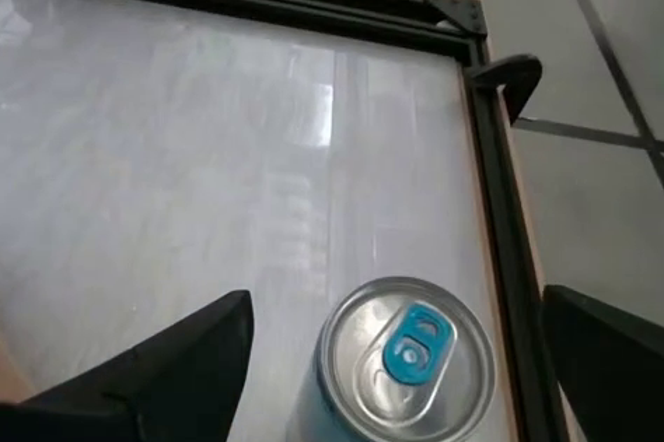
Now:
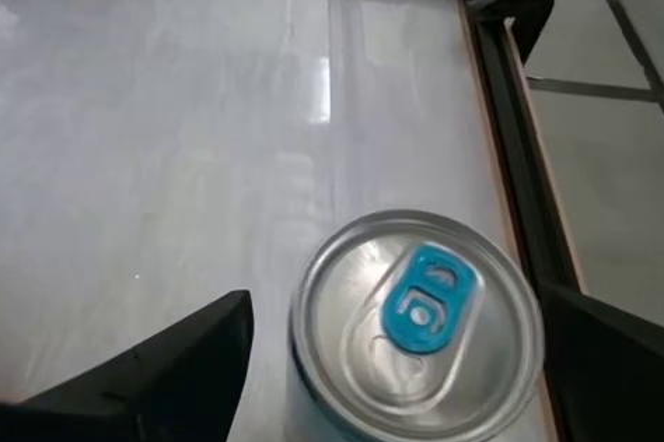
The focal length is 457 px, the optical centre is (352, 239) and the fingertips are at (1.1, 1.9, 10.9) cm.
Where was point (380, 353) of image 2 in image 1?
[380, 382]
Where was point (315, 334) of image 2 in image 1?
[335, 367]
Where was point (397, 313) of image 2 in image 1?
[393, 354]
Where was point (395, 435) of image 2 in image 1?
out of view
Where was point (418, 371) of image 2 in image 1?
[406, 396]
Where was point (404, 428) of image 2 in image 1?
[395, 437]
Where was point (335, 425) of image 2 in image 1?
[345, 434]
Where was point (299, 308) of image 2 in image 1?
[323, 347]
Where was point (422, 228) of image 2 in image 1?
[415, 290]
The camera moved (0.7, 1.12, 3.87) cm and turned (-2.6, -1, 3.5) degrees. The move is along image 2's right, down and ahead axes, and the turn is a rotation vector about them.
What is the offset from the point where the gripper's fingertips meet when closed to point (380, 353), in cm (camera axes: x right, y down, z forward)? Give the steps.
In image 1: (380, 382)
Lens distortion: small
With the camera's turn undone = (380, 382) rotated by (2.6, 1, -3.5) degrees = (396, 358)
Disparity in x = 396 - 380 = 16 px
Pixels from centre = 396 - 352 = 44 px
Depth = (focal length * move right - pixels from centre * move ahead) / disparity = (457 * 0.7 - 44 * 3.87) / 16 = (319.9 - 170.28) / 16 = 149.62 / 16 = 9.4 cm
Right of the camera = (x - centre x) * depth / focal length = (380 - 352) * 9.4 / 457 = 0.6 cm
Down from the camera = (y - centre y) * depth / focal length = (353 - 239) * 9.4 / 457 = 2.3 cm
Offset = (right, down, depth) - fingertips = (0.6, 2.3, 9.4) - (1.1, 1.9, 10.9) = (-0.5, 0.4, -1.5) cm
Between the fingers? yes
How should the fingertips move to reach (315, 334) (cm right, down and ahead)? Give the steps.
In image 1: (335, 367)
Lens distortion: small
With the camera's turn undone = (335, 367) rotated by (2.6, 1, -3.5) degrees = (350, 345)
Disparity in x = 350 - 315 = 35 px
Pixels from centre = 350 - 352 = -2 px
Depth = (focal length * move right - pixels from centre * move ahead) / disparity = (457 * 0.7 - (-2) * 3.87) / 35 = (319.9 - (-7.74)) / 35 = 327.64 / 35 = 9.4 cm
Right of the camera = (x - centre x) * depth / focal length = (315 - 352) * 9.4 / 457 = -0.8 cm
Down from the camera = (y - centre y) * depth / focal length = (334 - 239) * 9.4 / 457 = 2.0 cm
Offset = (right, down, depth) - fingertips = (-0.8, 2.0, 9.4) - (1.1, 1.9, 10.9) = (-1.9, 0.1, -1.5) cm
Between the fingers? yes
